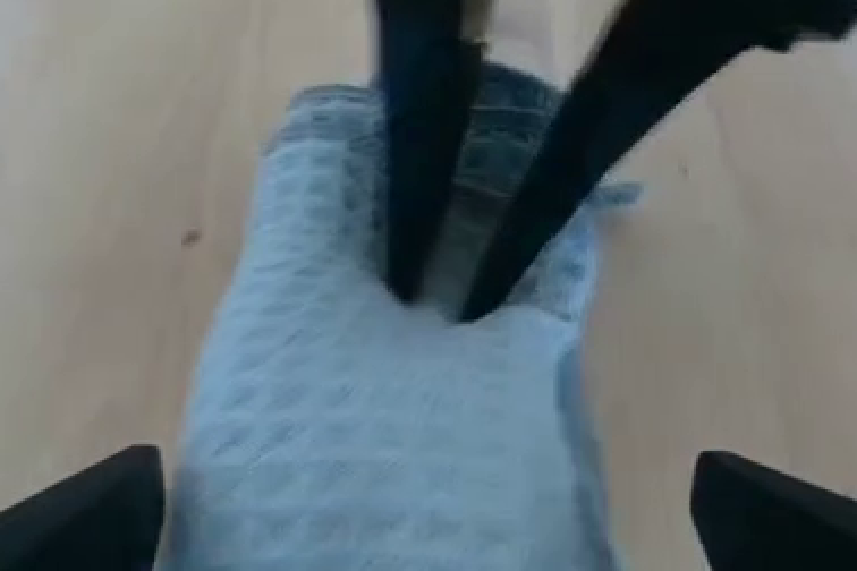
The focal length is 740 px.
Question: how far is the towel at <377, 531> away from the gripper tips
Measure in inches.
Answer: 0.4 in.

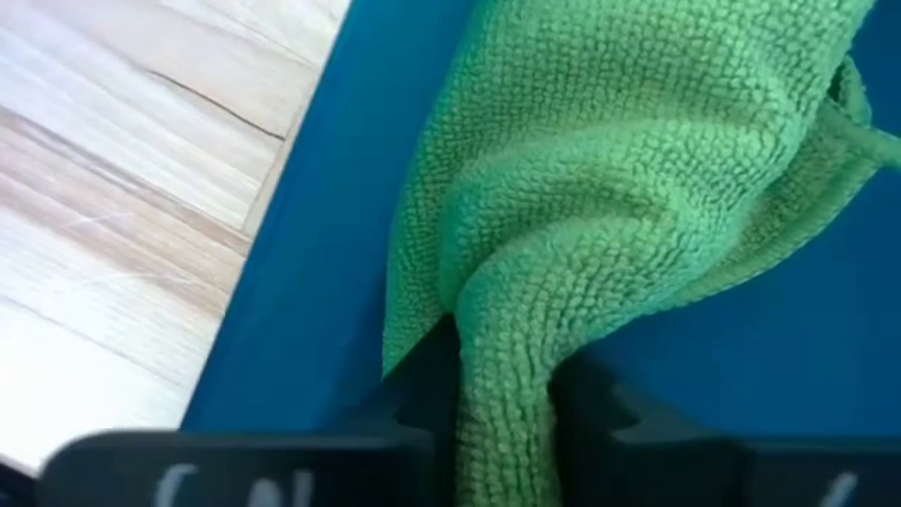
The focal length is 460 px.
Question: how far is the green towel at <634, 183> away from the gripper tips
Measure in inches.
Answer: 1.9 in.

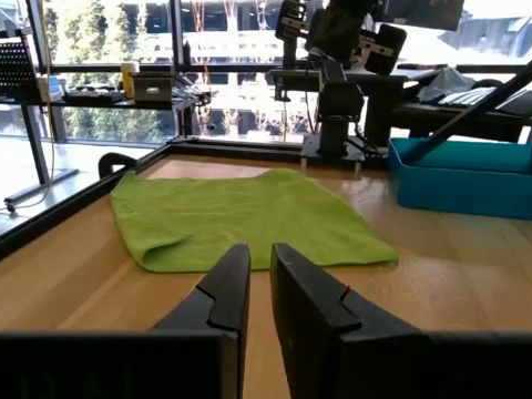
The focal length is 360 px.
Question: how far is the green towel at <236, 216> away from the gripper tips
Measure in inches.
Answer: 16.2 in.

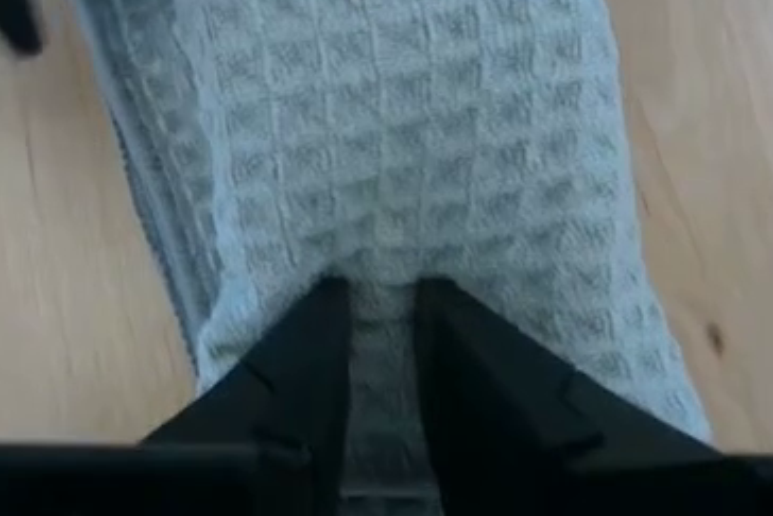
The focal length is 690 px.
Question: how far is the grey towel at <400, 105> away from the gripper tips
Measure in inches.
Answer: 1.3 in.

